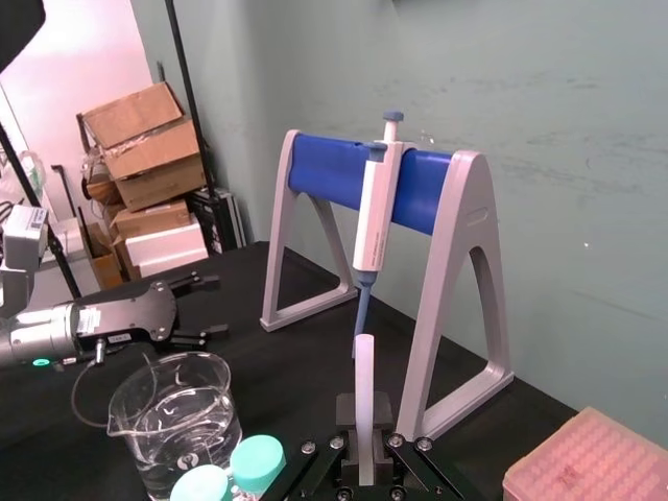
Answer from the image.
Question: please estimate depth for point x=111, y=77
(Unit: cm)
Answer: 216.6 centimeters.

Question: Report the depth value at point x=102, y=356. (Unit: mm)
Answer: 402 millimeters.

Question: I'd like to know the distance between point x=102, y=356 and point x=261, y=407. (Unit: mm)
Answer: 172 millimeters.

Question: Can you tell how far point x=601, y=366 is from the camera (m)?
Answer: 0.667 meters.

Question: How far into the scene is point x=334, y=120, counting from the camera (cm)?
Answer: 103.9 centimeters.

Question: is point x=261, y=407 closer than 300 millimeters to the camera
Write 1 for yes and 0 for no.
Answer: 0

